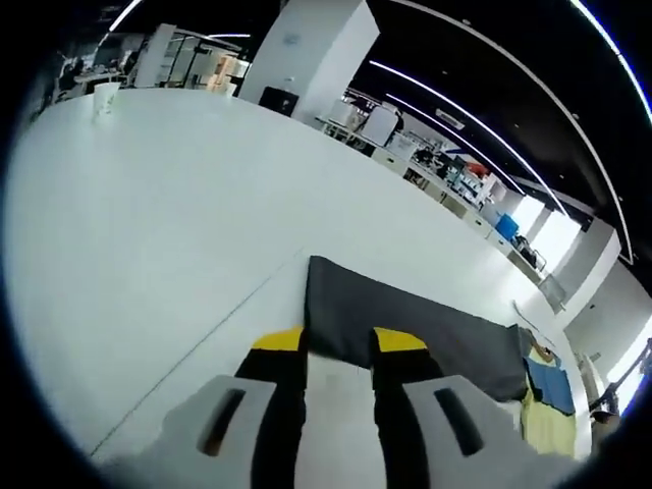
What is the distance between the dark grey template at 408,326 and point 371,224, measured point to point? -> 7.2 inches.
what is distance of point 479,150 to the camera -> 177.5 inches.
Does point 315,152 appear closer to the camera than the dark grey template at 408,326 in this picture? Answer yes or no. -> No.
Distance, point 261,82 to point 211,213? -> 101.9 inches.
Tell me the distance between the camera and point 211,213. -> 7.0 inches.
depth from camera for point 332,109 -> 79.5 inches.
